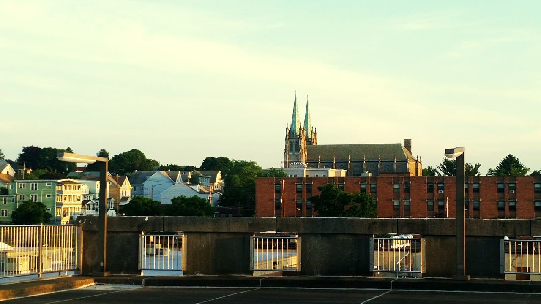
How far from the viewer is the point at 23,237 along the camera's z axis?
16.8m

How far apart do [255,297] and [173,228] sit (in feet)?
13.9

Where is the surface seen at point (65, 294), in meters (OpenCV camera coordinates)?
(-4.58, 3.18, 15.70)

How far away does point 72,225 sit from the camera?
18.6 metres

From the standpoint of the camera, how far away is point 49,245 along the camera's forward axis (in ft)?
57.3

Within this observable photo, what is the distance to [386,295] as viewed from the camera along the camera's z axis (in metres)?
15.2

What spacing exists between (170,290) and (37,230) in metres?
3.76

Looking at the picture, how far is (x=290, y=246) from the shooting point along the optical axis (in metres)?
18.1

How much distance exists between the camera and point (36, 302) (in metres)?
14.2

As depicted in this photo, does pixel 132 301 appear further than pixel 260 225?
No

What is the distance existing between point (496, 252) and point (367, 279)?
10.3ft

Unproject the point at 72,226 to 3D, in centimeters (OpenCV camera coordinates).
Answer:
(-522, 195, 1847)

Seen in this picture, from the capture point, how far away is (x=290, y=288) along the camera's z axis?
16.5 m

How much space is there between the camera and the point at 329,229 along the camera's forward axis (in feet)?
58.2

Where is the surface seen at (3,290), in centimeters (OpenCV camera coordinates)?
(-560, 290, 1474)

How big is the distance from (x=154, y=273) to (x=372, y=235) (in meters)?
6.99

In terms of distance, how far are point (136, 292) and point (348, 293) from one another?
476 cm

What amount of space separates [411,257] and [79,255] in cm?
867

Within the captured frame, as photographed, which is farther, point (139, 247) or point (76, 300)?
point (139, 247)

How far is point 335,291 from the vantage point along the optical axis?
15961 mm

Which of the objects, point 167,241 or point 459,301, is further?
point 167,241
